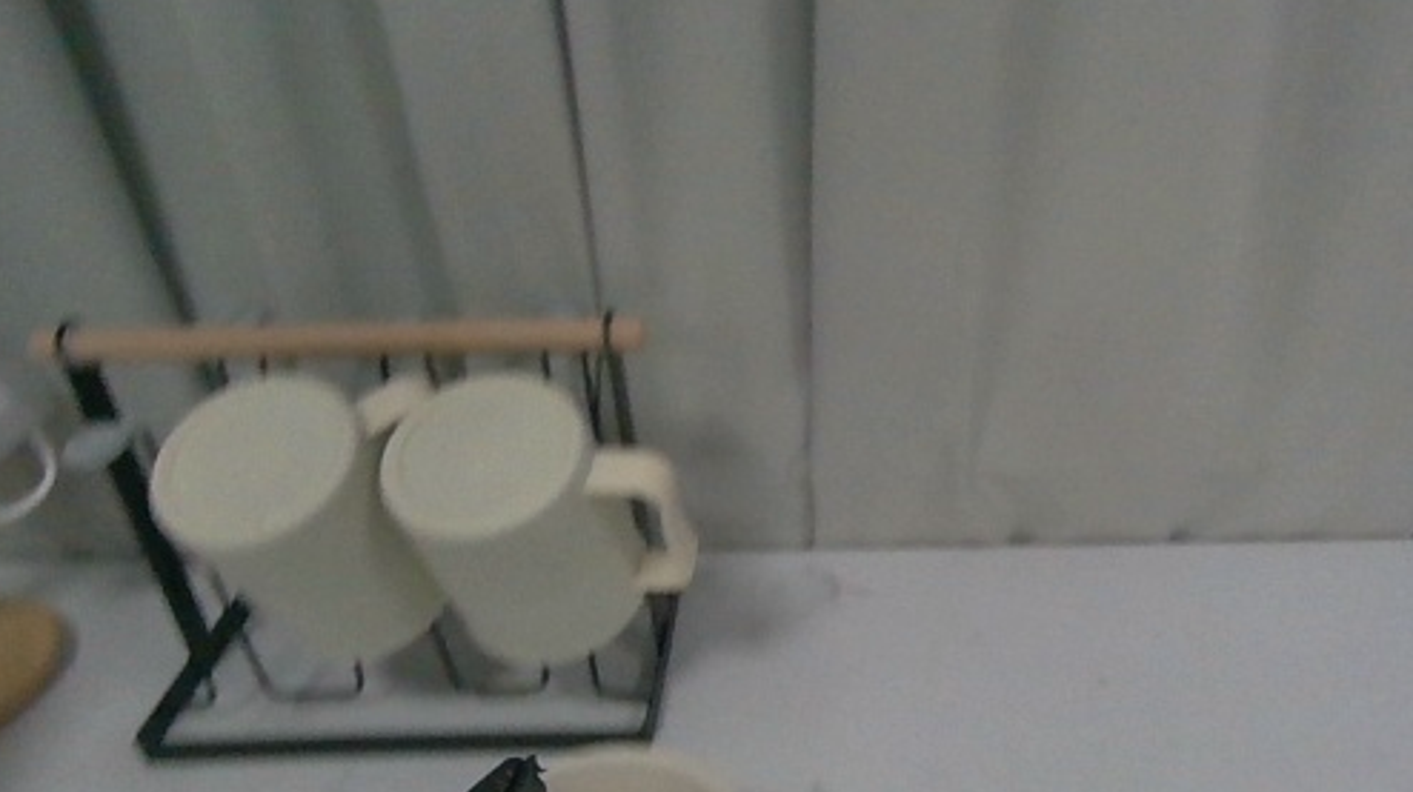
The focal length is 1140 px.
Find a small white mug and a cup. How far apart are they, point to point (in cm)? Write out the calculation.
Small white mug: at (261, 478), depth ≈ 40.1 cm
Cup: at (504, 493), depth ≈ 40.0 cm
Offset across the image ≈ 8.7 cm
Depth offset = 40.1 − 40.0 = 0.1 cm
Distance = √(offset across the image² + depth offset²) = √(8.7² + 0.1²) = 8.7 cm
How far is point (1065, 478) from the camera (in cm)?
60.2
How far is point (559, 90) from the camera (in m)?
0.442
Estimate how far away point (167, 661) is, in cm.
55.9
